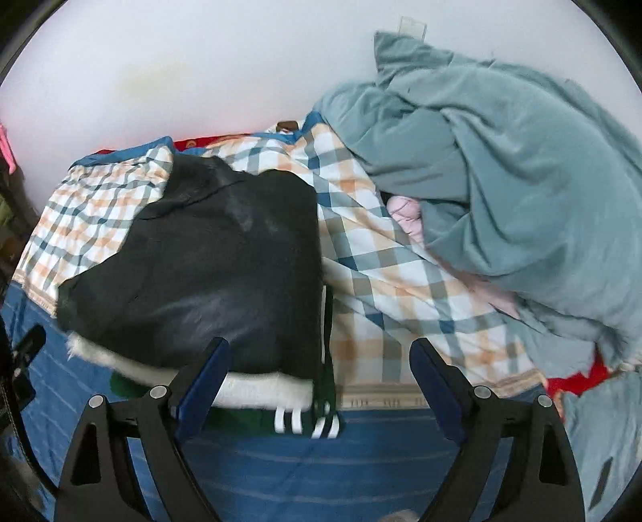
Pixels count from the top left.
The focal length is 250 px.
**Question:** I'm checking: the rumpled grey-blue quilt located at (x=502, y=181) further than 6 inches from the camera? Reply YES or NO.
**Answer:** YES

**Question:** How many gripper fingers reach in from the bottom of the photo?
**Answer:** Two

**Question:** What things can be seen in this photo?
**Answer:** There is a folded black and green garment with white stripes, a checked cloth, a rumpled grey-blue quilt, blue striped fabric, a pale wall and a black gripper with blue pads.

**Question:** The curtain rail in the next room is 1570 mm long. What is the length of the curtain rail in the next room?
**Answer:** 1570 mm

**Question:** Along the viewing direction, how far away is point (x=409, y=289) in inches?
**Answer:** 16.5

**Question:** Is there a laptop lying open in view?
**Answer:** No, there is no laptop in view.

